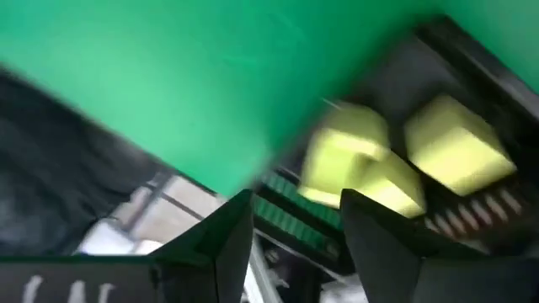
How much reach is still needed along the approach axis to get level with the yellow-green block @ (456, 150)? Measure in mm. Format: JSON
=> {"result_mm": 34}
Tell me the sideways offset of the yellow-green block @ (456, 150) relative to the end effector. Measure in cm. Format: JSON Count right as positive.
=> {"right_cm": 8.3}
